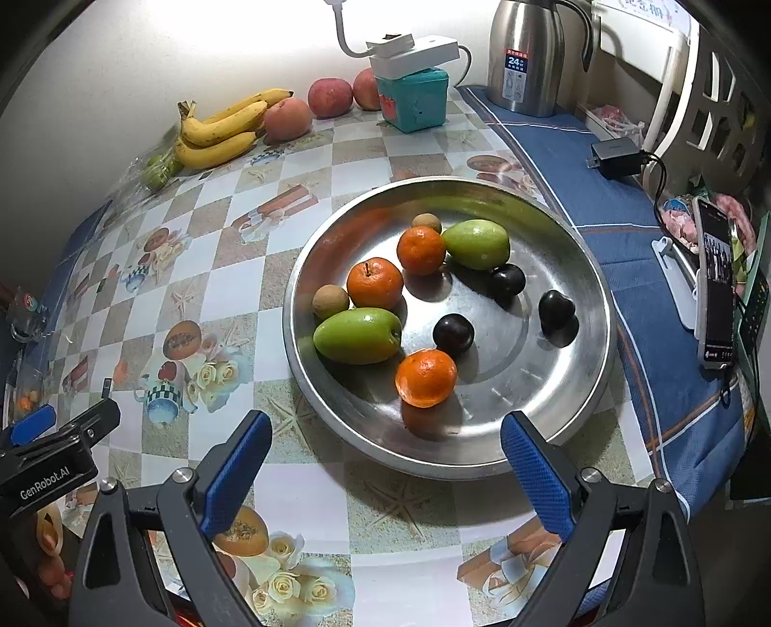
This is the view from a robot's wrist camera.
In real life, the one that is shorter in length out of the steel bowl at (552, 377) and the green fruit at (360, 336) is the green fruit.
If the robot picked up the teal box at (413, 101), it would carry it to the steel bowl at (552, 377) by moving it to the right in the frame.
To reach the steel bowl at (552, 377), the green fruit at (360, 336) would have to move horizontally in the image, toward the right.
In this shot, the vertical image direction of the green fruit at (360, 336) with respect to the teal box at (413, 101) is down.
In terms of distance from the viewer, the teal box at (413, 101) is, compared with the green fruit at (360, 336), farther.
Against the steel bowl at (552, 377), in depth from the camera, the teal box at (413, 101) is farther.
